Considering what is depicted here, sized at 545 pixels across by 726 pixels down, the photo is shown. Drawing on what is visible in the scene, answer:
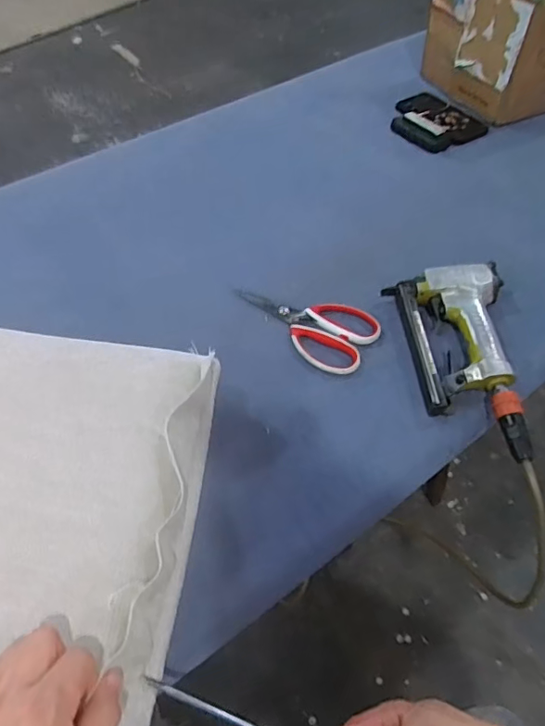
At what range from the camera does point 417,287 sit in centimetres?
63.0

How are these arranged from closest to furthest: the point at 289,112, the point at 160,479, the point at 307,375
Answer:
1. the point at 160,479
2. the point at 307,375
3. the point at 289,112

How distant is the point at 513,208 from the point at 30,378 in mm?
685

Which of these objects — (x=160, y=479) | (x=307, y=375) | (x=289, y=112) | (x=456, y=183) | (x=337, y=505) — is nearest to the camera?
(x=160, y=479)

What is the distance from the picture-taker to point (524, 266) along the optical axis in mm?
662

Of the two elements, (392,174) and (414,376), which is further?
(392,174)

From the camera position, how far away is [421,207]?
30.64 inches

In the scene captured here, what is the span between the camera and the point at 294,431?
21.55 inches

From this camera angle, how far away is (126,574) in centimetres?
40.9

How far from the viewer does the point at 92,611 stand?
1.286 feet

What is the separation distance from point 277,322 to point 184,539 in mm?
284

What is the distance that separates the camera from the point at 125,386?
50.1 centimetres

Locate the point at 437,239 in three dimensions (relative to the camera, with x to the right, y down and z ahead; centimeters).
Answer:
(23.5, -17.7, 73.8)

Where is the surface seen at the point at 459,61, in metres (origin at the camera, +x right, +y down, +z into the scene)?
(0.322, -0.520, 0.890)

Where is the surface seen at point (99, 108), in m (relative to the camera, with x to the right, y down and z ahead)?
(-0.806, -1.187, 2.407)

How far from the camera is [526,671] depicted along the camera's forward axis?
1.03 m

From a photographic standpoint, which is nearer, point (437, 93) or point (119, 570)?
point (119, 570)

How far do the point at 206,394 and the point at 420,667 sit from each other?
87.2 cm

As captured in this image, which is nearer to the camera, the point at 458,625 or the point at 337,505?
the point at 337,505

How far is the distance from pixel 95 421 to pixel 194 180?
0.51 metres

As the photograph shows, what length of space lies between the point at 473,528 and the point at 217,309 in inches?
37.03

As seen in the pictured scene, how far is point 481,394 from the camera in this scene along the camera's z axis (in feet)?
1.89

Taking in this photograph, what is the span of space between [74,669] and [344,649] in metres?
0.86
